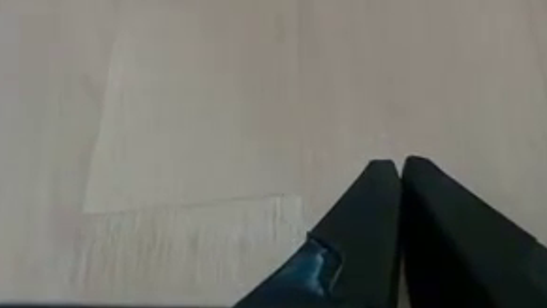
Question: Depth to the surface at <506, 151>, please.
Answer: 12.0 cm

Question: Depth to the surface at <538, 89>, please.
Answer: 12.4 cm

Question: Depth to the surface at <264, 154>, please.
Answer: 13.4 cm

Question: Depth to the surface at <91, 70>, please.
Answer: 15.5 cm

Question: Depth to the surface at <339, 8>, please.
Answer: 14.5 cm

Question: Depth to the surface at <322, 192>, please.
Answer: 12.6 cm

